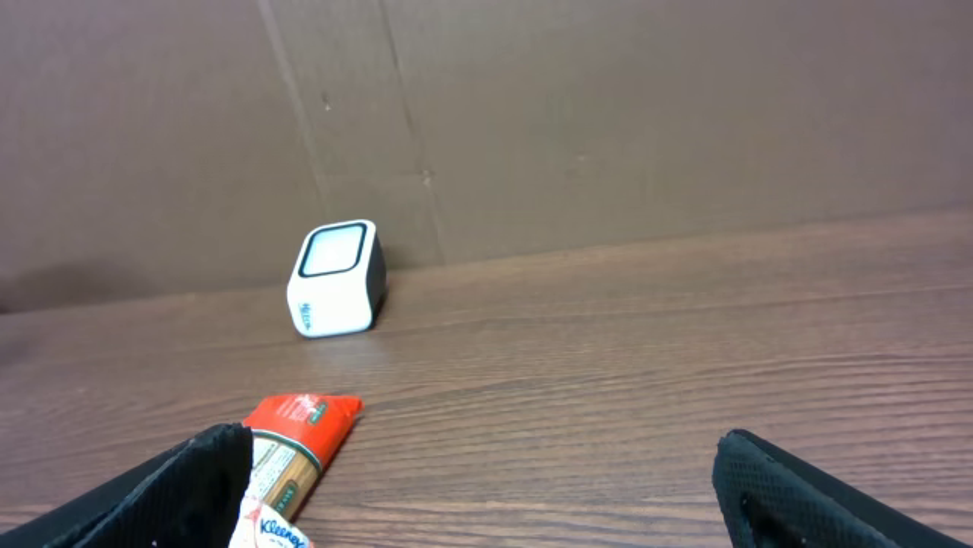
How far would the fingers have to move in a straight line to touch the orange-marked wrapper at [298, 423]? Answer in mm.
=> approximately 303 millimeters
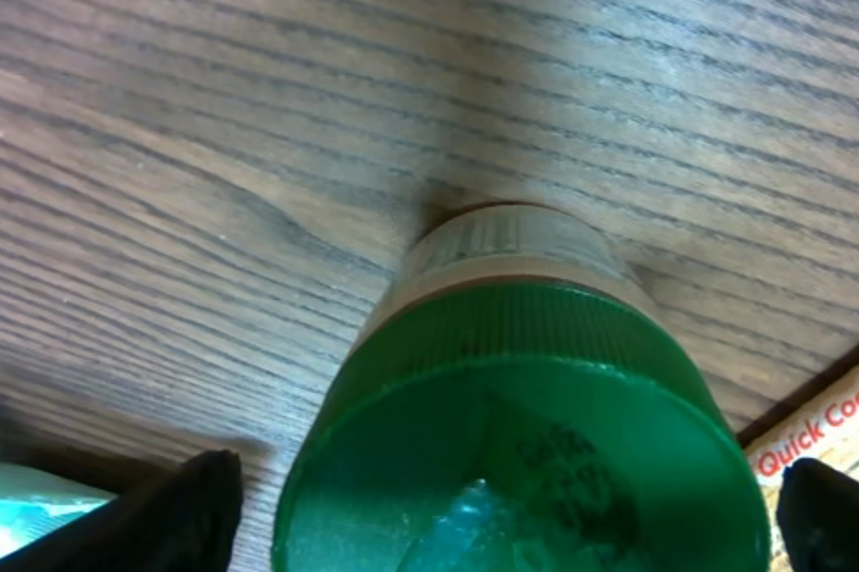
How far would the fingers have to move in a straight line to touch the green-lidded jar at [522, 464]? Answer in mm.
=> approximately 24 millimeters
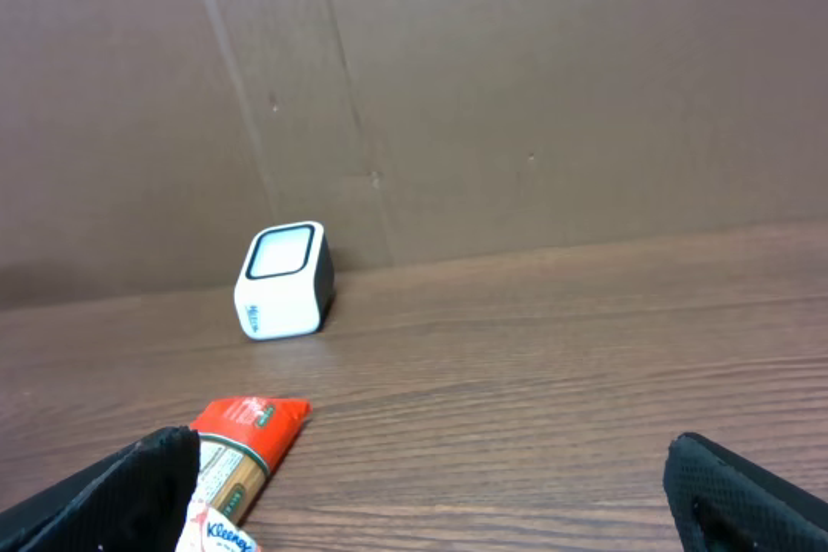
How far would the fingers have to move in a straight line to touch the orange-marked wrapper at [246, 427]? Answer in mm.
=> approximately 303 millimeters
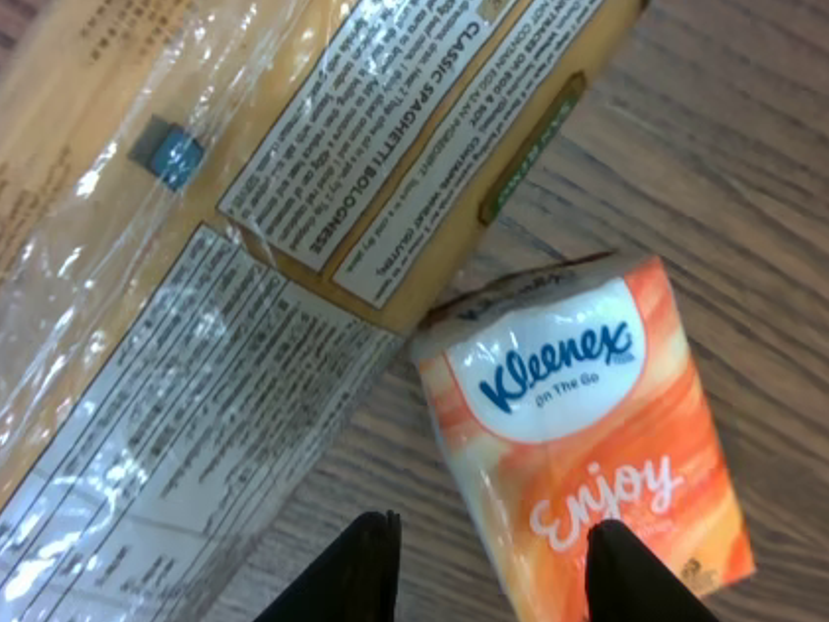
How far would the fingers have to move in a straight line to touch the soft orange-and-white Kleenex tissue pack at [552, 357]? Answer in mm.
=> approximately 36 millimeters
